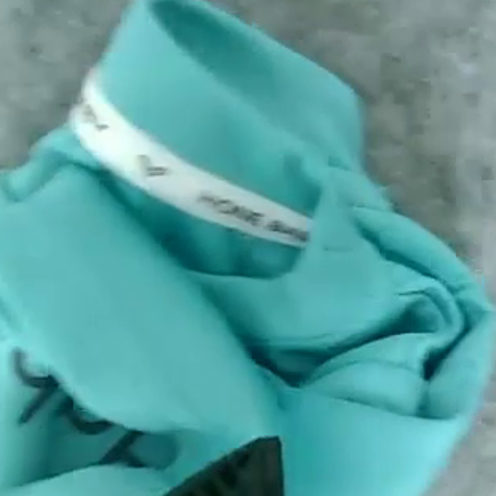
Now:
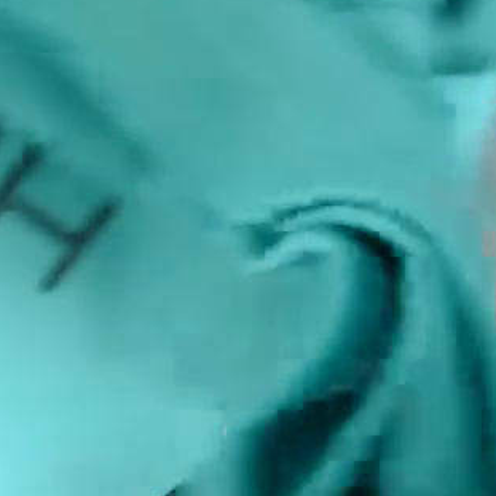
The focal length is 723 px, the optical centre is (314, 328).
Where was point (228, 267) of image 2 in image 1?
out of view
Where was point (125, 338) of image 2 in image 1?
out of view
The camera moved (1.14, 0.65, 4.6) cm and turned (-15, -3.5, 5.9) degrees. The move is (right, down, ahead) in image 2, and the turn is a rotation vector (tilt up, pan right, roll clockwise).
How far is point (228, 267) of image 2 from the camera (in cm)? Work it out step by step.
In image 1: out of view, so can't triangulate
Depth by eye ≈ 11.7 cm
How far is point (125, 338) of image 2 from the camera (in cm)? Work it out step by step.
In image 1: out of view, so can't triangulate
Depth by eye ≈ 12.4 cm
